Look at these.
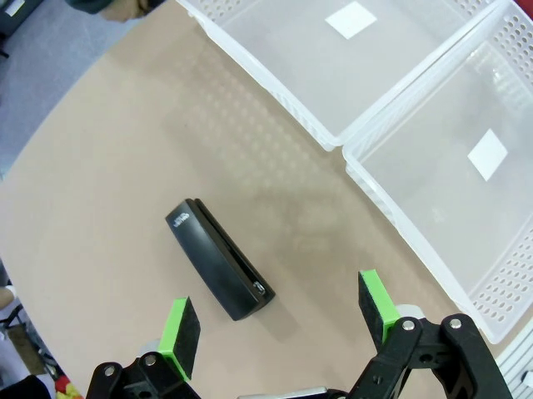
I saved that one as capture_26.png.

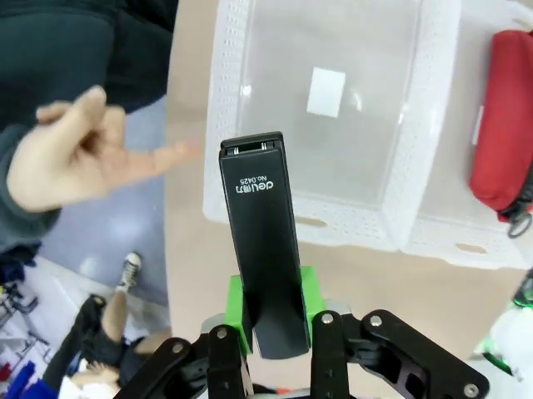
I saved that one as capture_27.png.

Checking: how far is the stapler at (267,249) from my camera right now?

131 mm

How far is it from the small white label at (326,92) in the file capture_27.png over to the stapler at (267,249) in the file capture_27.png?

241 mm

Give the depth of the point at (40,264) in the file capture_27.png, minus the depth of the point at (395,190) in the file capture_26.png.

1614 mm

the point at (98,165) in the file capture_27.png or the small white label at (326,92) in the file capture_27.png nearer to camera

The point at (98,165) in the file capture_27.png

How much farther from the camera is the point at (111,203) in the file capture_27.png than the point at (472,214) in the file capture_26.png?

1232 mm

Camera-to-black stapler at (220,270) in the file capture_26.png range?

237 mm

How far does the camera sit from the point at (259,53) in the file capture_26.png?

290 mm

